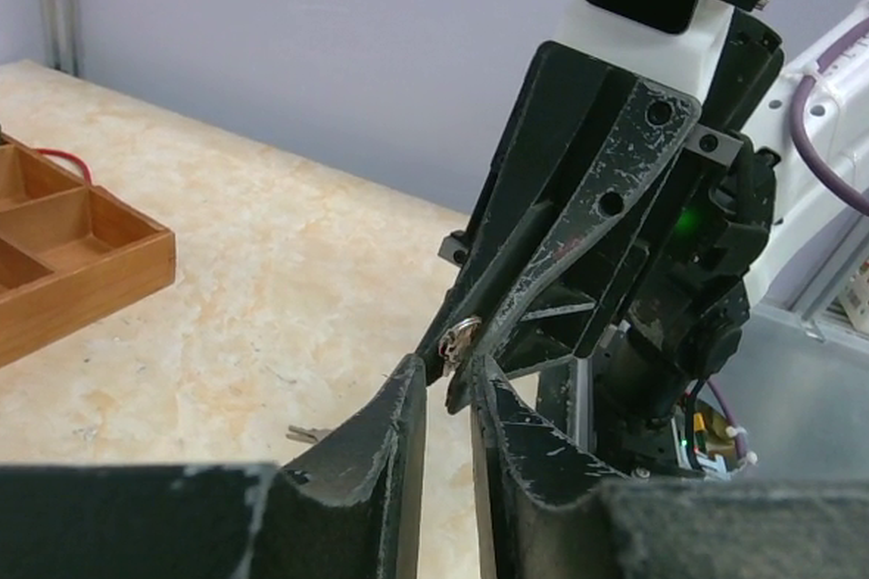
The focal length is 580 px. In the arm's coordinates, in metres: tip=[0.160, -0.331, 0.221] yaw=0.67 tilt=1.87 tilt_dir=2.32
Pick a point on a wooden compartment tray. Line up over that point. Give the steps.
Wooden compartment tray: at (69, 285)
Spot straight below the gripper: below the image
Error right in the image: about -0.217 m
Error up in the image: about 0.195 m
Image right, in the arm's axes = (cos(yaw), sin(yaw)) = (cos(0.67), sin(0.67)) = (0.784, 0.621)
Image up, in the arm's axes = (-sin(yaw), cos(yaw)) = (-0.621, 0.784)
Move = error right * image right + error up * image up = -0.217 * (0.784, 0.621) + 0.195 * (-0.621, 0.784) = (-0.291, 0.018) m
Target = tip + move = (0.160, -0.331) + (-0.291, 0.018) = (-0.131, -0.313) m
Length of the move = sqrt((-0.291)^2 + 0.018^2) = 0.292 m
Lined up before the move (within 0.02 m)? 0.292 >= 0.02, so no
